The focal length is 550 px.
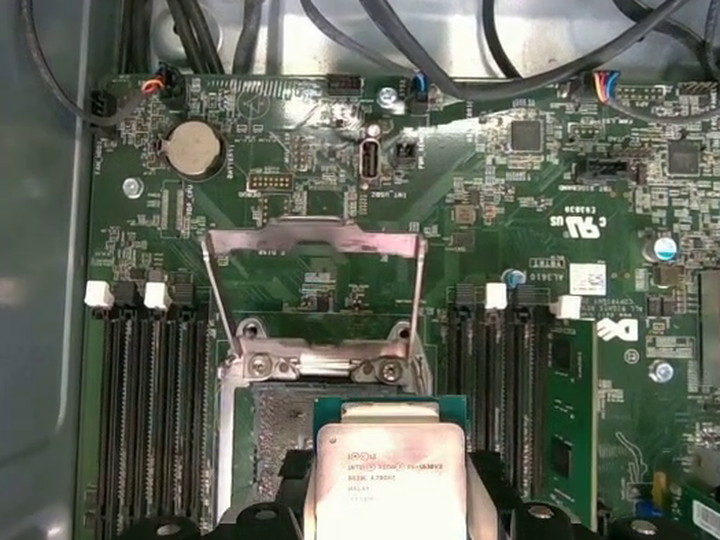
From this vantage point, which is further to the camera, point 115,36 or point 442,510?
point 115,36

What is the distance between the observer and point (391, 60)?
21.3 cm

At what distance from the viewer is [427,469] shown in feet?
0.507

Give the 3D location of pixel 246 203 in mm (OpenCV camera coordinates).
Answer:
(-42, -25, 201)

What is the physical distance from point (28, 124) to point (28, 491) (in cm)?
11.7

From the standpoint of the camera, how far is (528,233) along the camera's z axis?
19.9cm

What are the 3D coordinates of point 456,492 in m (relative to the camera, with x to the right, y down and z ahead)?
(0.027, 0.063, 0.155)

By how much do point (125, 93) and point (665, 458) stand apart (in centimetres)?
23.9

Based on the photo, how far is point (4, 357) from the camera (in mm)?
161

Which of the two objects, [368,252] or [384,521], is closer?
[384,521]

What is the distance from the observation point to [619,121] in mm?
200

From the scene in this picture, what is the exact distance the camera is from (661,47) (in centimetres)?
21.2

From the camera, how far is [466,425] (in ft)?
0.521

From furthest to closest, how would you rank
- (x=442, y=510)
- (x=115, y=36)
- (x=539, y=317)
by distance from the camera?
(x=115, y=36) → (x=539, y=317) → (x=442, y=510)

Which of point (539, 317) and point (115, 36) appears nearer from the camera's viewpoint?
point (539, 317)

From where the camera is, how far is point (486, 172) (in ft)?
0.657

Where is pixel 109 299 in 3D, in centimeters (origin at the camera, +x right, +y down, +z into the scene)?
(-8.6, 1.0, 18.5)

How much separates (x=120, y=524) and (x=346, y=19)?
0.209 meters

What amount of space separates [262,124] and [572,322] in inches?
5.11

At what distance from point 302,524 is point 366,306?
0.093 m

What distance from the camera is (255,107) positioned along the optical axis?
203 mm

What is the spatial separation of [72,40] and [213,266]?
3.73 inches

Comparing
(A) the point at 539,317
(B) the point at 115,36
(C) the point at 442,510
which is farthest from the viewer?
(B) the point at 115,36
